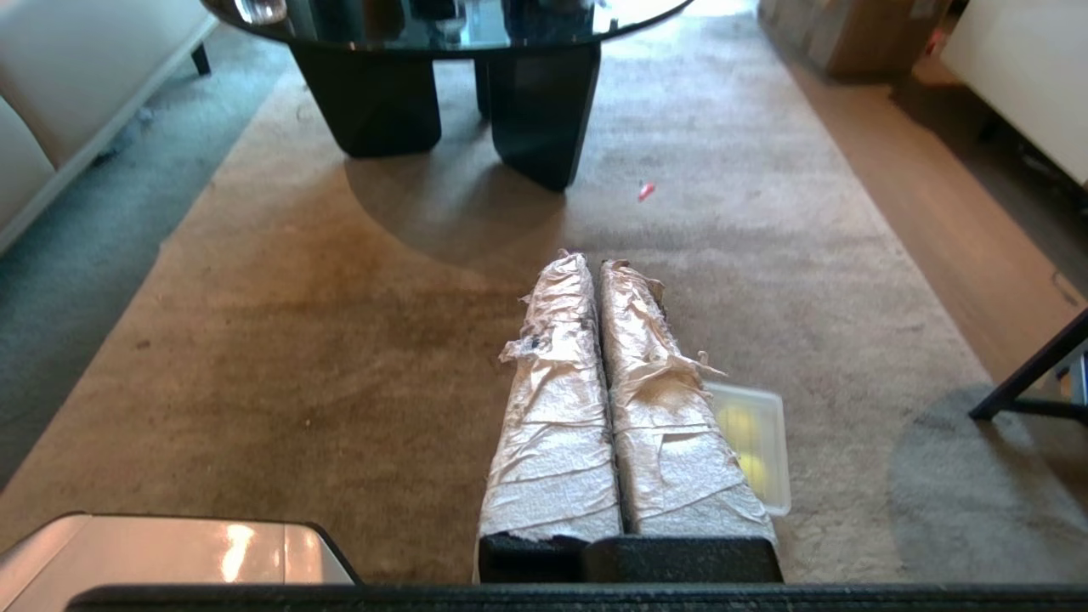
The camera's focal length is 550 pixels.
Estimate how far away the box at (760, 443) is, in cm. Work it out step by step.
Actual size ≈ 18.7 cm
Opposite edges: (741, 387), (785, 515)
Size in pixels = √((785 - 741)² + (515 - 387)²) = 135 px
Distance = focal length · actual size / size in pixels = 550 · 18.7 / 135 = 76.2 cm
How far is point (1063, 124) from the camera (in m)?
1.199
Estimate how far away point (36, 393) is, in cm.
88.3
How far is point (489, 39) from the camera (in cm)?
76.7
